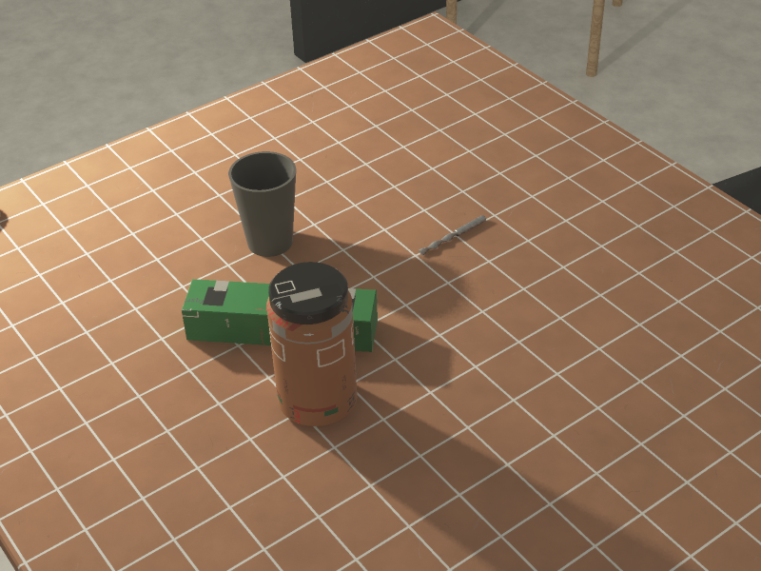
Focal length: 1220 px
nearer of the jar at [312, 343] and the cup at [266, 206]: the jar
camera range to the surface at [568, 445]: 1.1 m
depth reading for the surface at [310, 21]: 3.2 m
